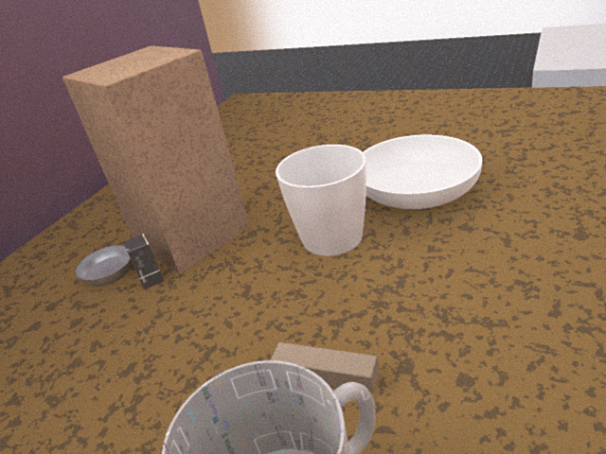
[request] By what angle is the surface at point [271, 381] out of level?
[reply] Around 90°.
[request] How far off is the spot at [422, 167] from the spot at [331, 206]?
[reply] Around 20.8 centimetres.
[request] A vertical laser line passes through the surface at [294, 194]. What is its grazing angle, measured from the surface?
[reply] Around 4°.
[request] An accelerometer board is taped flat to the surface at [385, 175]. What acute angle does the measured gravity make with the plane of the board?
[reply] Around 89°.
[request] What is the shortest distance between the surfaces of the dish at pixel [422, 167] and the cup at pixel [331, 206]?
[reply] Around 2.2 centimetres.
